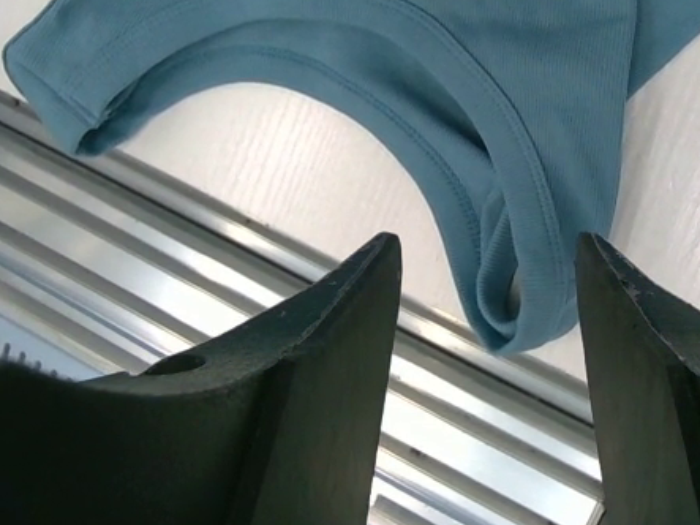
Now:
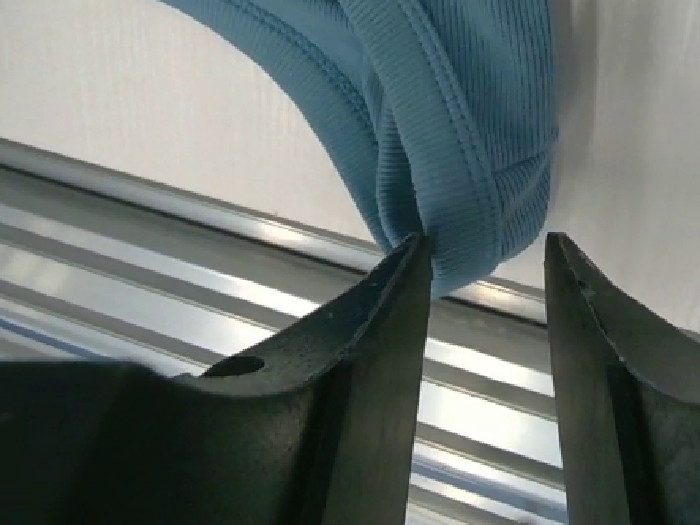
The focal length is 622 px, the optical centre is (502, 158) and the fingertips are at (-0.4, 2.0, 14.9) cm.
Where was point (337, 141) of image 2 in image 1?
[452, 239]
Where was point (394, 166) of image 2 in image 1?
[494, 264]
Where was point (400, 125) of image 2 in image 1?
[516, 238]
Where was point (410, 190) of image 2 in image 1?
[509, 281]
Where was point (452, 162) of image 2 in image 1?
[546, 267]
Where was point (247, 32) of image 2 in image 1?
[414, 157]
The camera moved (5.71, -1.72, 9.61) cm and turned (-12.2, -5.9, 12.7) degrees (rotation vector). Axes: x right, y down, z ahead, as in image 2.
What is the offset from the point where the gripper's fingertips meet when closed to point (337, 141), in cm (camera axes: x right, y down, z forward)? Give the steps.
Same point in image 1: (452, 239)
Lens distortion: small
Corrected for the turn = (452, 239) rotated by (12.2, 5.9, -12.7) degrees = (520, 109)
Parallax in x = 520 - 337 = 183 px
Pixels from centre = 520 - 502 = 18 px
Depth = (focal length * move right - pixels from centre * move ahead) / parallax = (622 * 5.71 - 18 * 9.61) / 183 = (3551.62 - 172.98) / 183 = 3378.64 / 183 = 18.5 cm
Right of the camera = (x - centre x) * depth / focal length = (337 - 502) * 18.5 / 622 = -4.9 cm
Down from the camera = (y - centre y) * depth / focal length = (141 - 158) * 18.5 / 622 = -0.5 cm
Offset = (right, down, depth) - fingertips = (-4.9, -0.5, 18.5) - (-0.4, 2.0, 14.9) = (-4.5, -2.5, 3.6) cm
If I closed now, would that point be between the fingertips? no
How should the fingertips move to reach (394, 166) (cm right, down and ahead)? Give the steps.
Same point in image 1: (494, 264)
Lens distortion: small
Corrected for the turn = (494, 264) rotated by (12.2, 5.9, -12.7) degrees = (566, 124)
Parallax in x = 566 - 394 = 172 px
Pixels from centre = 566 - 502 = 64 px
Depth = (focal length * move right - pixels from centre * move ahead) / parallax = (622 * 5.71 - 64 * 9.61) / 172 = (3551.62 - 615.04) / 172 = 2936.58 / 172 = 17.1 cm
Right of the camera = (x - centre x) * depth / focal length = (394 - 502) * 17.1 / 622 = -3.0 cm
Down from the camera = (y - centre y) * depth / focal length = (166 - 158) * 17.1 / 622 = 0.2 cm
Offset = (right, down, depth) - fingertips = (-3.0, 0.2, 17.1) - (-0.4, 2.0, 14.9) = (-2.6, -1.8, 2.2) cm
If I closed now, would that point be between the fingertips? no
